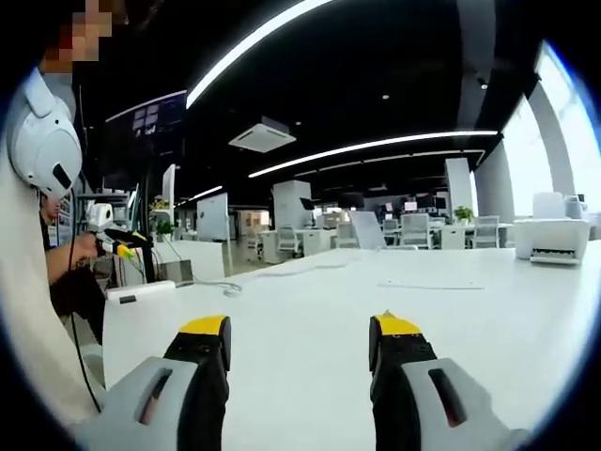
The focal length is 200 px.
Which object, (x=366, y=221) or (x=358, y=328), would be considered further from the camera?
(x=366, y=221)

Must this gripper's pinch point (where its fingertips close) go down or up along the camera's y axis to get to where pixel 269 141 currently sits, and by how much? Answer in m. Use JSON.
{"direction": "up", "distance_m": 1.623}

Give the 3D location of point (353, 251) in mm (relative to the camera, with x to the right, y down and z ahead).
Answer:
(288, 124, 1036)

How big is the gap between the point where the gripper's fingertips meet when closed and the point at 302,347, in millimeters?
150

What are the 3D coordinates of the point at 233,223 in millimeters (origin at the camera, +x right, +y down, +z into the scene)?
(-1672, -128, 4773)

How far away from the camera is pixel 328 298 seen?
1.363 feet

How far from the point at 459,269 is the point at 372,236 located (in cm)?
101.6

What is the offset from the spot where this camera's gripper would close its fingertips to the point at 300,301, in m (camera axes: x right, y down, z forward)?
(-0.009, 0.102, 0.281)

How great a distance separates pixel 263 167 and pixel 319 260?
4.281m

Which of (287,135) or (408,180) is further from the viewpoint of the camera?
(408,180)

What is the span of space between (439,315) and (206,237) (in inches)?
112.37

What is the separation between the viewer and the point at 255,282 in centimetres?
55.5

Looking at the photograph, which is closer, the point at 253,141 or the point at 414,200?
the point at 253,141

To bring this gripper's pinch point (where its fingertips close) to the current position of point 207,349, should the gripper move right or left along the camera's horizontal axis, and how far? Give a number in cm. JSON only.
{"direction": "left", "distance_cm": 5.2}

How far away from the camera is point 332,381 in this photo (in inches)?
6.25

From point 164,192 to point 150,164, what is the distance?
113.67 inches

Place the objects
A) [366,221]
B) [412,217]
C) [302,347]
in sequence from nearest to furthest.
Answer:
[302,347]
[366,221]
[412,217]

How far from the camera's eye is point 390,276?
52.7 centimetres

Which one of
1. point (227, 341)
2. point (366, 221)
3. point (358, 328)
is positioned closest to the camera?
point (227, 341)

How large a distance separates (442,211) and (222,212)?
17.059 feet

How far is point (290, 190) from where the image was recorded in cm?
491.3

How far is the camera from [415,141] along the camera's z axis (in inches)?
143.17

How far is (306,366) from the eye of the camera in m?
0.189

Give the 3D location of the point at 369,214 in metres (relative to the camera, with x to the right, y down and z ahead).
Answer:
(0.594, -0.116, 1.621)

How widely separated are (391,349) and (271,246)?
4359 mm

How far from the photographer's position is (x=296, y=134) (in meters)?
3.513

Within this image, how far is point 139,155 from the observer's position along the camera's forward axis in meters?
0.680
